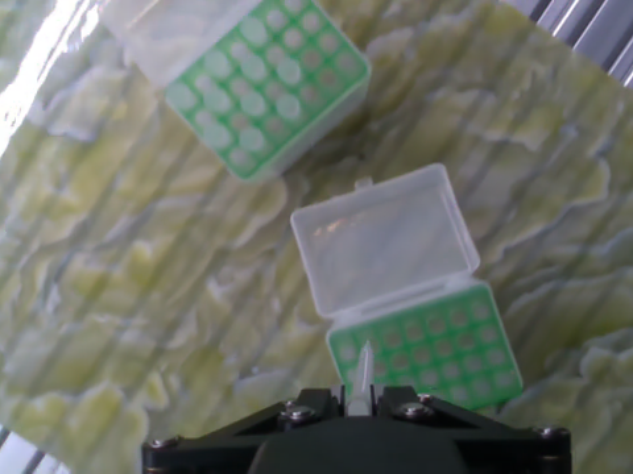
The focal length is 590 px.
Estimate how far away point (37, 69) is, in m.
0.547
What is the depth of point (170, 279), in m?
0.560
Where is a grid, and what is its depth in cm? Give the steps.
Location: (263, 86)
Edge pixels: (204, 143), (334, 27)
Size in pixels = √((334 − 204)² + (143 − 27)²) = 174 px
Actual size ≈ 12.0 cm
Distance from the camera = focal length × actual size / size in pixels = 590 × 12.0 / 174 = 40.7 cm
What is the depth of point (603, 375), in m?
0.561
